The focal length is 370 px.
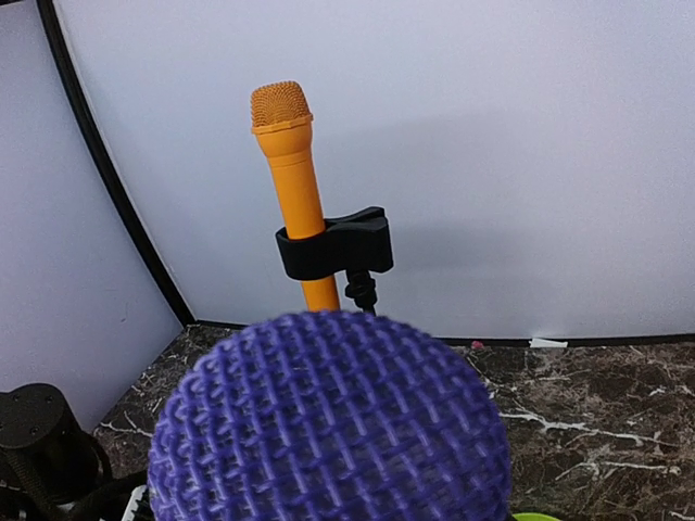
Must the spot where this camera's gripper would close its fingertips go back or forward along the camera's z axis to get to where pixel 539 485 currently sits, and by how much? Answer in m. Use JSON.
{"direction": "back", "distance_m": 0.032}

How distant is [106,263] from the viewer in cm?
75.9

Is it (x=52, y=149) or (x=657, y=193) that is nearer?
(x=657, y=193)

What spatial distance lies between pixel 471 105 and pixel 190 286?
738 millimetres

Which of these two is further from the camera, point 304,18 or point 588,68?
point 304,18

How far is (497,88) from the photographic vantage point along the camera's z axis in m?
0.379

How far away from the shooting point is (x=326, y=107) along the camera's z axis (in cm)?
48.3

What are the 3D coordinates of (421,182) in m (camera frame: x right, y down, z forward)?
(0.115, -0.106, 0.488)

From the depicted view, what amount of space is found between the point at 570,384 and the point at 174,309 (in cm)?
90.7

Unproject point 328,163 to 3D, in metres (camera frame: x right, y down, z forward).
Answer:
(-0.013, -0.143, 0.530)

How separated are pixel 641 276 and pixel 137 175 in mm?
957

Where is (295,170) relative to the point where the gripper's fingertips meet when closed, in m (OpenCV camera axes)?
(-0.032, -0.121, 0.185)

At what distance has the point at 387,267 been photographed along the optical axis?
1.013 feet

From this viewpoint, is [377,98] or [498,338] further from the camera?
[498,338]

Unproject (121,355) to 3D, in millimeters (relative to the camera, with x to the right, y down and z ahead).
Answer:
(-520, 226, 773)

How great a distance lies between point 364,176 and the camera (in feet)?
1.702

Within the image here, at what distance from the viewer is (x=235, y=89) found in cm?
51.8

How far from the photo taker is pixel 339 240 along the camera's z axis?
306 mm

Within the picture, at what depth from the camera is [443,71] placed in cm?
39.4

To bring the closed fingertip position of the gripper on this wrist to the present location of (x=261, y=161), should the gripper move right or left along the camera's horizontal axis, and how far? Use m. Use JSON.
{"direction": "left", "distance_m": 0.123}

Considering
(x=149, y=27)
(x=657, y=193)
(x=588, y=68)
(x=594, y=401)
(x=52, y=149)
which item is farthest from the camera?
(x=52, y=149)

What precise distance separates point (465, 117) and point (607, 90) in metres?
0.184

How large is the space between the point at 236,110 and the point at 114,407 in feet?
2.196

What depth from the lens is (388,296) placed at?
62.3 centimetres

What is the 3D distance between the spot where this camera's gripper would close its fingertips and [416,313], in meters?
0.543

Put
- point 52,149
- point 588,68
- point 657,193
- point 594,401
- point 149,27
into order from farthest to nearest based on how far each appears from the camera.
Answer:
point 52,149 > point 149,27 > point 594,401 > point 657,193 > point 588,68

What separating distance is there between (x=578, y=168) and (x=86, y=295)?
0.942m
